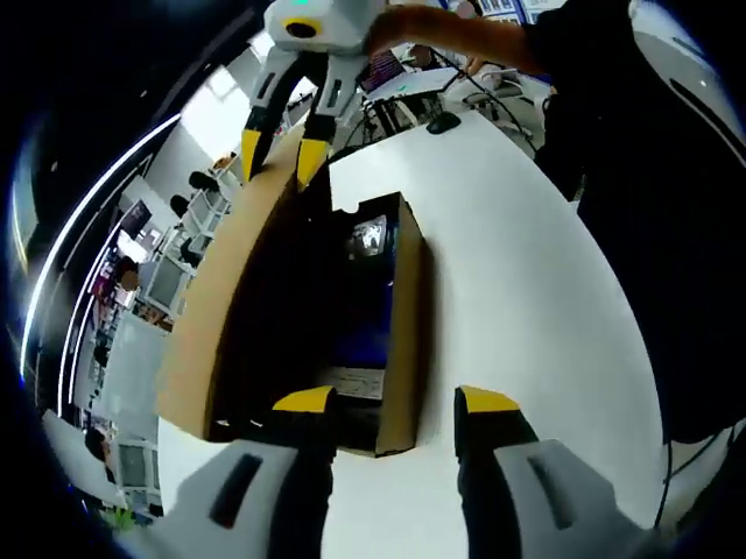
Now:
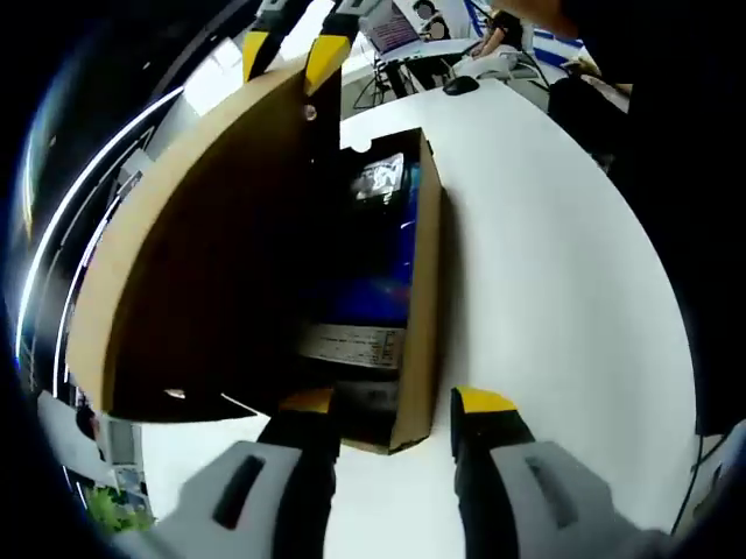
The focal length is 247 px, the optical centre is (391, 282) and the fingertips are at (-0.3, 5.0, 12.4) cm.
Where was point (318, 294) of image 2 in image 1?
[323, 342]
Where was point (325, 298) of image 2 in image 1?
[329, 346]
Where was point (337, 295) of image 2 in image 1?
[338, 343]
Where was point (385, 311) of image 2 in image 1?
[375, 355]
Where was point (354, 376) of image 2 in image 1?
[352, 404]
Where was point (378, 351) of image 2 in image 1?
[368, 385]
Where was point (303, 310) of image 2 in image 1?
[312, 355]
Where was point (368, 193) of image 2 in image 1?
[358, 255]
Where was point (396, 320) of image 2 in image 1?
[382, 362]
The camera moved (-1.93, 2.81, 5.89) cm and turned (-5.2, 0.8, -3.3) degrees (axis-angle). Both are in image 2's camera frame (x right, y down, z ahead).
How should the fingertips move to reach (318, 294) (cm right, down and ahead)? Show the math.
Same point in image 1: (323, 342)
Lens distortion: too large to triangulate
Estimated depth: about 20.7 cm
Right of the camera: about -6.3 cm
Down from the camera: about 1.0 cm
Offset = (right, down, depth) - fingertips = (-6.3, 1.0, 20.7) - (-0.3, 5.0, 12.4) = (-6.0, -4.0, 8.3) cm
Between the fingers? no
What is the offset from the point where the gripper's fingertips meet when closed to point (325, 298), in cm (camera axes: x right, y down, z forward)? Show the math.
Same point in image 1: (329, 346)
Lens distortion: too large to triangulate
Estimated depth: about 20.2 cm
Right of the camera = (x - centre x) * depth / focal length = (325 - 391) * 20.2 / 247 = -5.4 cm
Down from the camera = (y - centre y) * depth / focal length = (298 - 282) * 20.2 / 247 = 1.3 cm
Offset = (right, down, depth) - fingertips = (-5.4, 1.3, 20.2) - (-0.3, 5.0, 12.4) = (-5.1, -3.7, 7.8) cm
Between the fingers? no
